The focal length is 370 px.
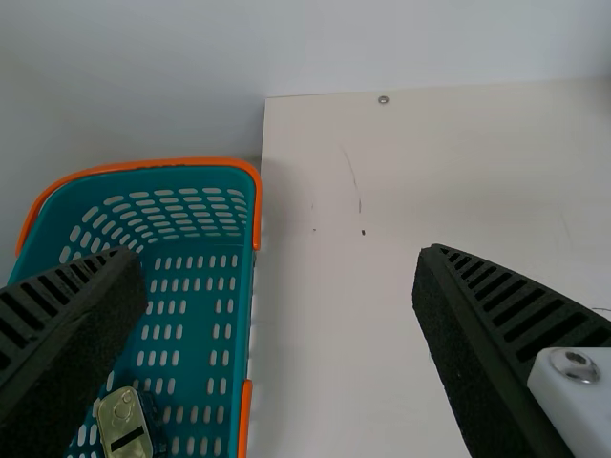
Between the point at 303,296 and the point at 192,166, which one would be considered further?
the point at 192,166

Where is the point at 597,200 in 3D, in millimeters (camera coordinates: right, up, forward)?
(343, 26, 433)

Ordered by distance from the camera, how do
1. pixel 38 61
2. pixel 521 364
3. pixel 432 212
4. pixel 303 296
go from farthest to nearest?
pixel 38 61 > pixel 432 212 > pixel 303 296 > pixel 521 364

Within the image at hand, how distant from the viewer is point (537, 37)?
0.47 meters

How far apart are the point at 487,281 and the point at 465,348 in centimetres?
2.1

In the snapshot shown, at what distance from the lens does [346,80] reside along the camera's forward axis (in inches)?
20.81

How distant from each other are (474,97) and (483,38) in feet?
0.26

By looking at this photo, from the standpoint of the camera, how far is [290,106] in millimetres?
544

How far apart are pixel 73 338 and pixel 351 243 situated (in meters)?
0.37

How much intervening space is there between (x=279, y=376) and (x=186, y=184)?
0.27m

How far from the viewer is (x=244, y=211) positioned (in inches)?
20.66

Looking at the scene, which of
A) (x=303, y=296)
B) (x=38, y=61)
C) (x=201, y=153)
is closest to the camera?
(x=303, y=296)

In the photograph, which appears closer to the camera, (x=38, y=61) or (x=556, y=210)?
(x=556, y=210)

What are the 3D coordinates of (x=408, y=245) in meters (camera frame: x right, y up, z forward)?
(0.118, -0.026, 0.430)

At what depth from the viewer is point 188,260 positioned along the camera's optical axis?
605mm

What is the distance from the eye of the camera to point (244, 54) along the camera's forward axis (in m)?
0.49

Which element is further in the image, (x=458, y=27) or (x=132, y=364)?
(x=132, y=364)

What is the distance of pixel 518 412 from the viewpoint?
0.206 ft

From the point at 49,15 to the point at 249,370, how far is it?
1.576ft

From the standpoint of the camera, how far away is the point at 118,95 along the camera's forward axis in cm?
55.3

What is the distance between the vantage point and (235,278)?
1.906ft

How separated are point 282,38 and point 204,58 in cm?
10.9

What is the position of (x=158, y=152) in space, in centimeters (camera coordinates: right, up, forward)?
(-26.2, 12.7, 66.4)
